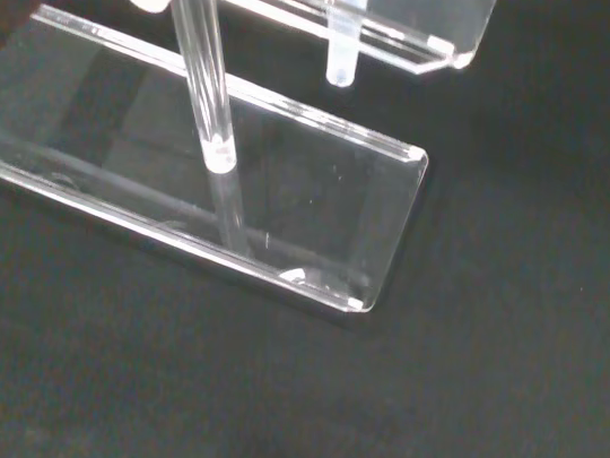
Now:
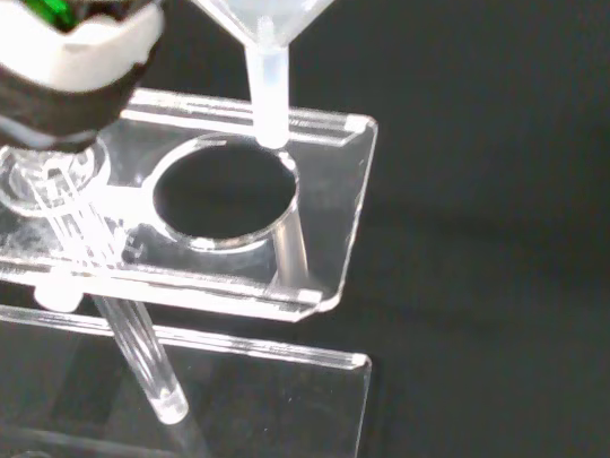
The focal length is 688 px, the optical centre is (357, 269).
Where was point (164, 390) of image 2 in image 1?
[217, 136]
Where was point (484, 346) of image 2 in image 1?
[545, 167]
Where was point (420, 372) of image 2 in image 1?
[475, 179]
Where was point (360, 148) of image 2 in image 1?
out of view
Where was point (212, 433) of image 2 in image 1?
[257, 193]
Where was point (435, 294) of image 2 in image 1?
[507, 103]
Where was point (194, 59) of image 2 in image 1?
out of view
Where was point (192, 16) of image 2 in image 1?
out of view
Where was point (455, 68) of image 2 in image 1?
out of view
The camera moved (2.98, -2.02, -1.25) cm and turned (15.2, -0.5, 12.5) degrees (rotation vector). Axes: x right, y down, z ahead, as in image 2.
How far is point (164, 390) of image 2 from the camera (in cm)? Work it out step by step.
In image 1: (217, 136)
Lens distortion: small
With the camera's turn undone = (217, 136) rotated by (-15.2, 0.5, -12.5) degrees = (219, 351)
Disparity in x = 219 − 164 = 55 px
Pixels from centre = 219 − 357 = -138 px
Depth = (focal length × move right − pixels from centre × move ahead) / disparity = (688 × 2.98 − (-138) × (-1.25)) / 55 = (2050.24 − 172.5) / 55 = 1877.74 / 55 = 34.1 cm
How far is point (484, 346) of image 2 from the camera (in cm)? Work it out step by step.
In image 1: (545, 167)
Lens distortion: small
With the camera's turn undone = (545, 167) rotated by (-15.2, 0.5, -12.5) degrees = (543, 310)
Disparity in x = 543 − 484 = 59 px
Pixels from centre = 543 − 357 = 186 px
Depth = (focal length × move right − pixels from centre × move ahead) / disparity = (688 × 2.98 − 186 × (-1.25)) / 59 = (2050.24 − (-232.5)) / 59 = 2282.74 / 59 = 38.7 cm
